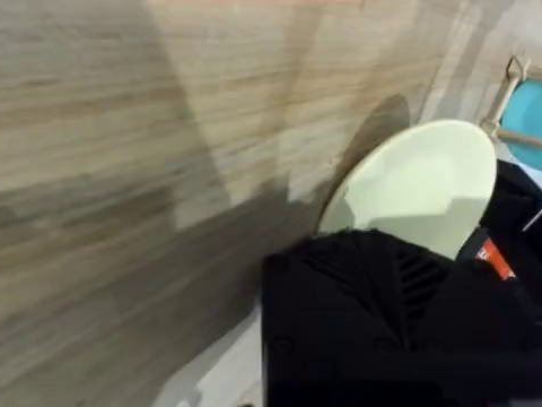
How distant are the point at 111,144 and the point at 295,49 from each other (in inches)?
2.64

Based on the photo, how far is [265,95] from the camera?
0.403 feet

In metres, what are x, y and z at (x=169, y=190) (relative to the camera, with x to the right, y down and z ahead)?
(-0.026, -0.003, 0.105)

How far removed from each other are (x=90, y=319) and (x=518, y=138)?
487mm

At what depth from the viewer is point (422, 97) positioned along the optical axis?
0.823 feet

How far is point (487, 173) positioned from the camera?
218mm

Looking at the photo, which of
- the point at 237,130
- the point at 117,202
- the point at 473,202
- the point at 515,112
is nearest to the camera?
the point at 117,202

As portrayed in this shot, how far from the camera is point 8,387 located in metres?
0.088

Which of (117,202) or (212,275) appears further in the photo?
(212,275)

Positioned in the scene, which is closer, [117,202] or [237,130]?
[117,202]

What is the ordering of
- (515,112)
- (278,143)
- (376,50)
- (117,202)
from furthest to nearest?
(515,112) → (376,50) → (278,143) → (117,202)

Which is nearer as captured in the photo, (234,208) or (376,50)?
(234,208)

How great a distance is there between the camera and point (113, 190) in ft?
0.297

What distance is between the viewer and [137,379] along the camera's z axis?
0.126 m

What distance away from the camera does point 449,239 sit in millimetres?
231

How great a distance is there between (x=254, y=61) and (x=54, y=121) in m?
0.058

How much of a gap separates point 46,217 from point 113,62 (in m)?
0.033

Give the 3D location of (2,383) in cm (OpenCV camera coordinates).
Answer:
(-5.8, 3.9, 8.7)

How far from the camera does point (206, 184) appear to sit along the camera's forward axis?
0.382 ft

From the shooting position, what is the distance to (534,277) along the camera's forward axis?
0.279 metres

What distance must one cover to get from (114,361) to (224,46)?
0.090 m

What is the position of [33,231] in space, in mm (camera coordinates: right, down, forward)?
(-47, 5, 79)

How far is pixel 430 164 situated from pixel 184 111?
0.476 ft
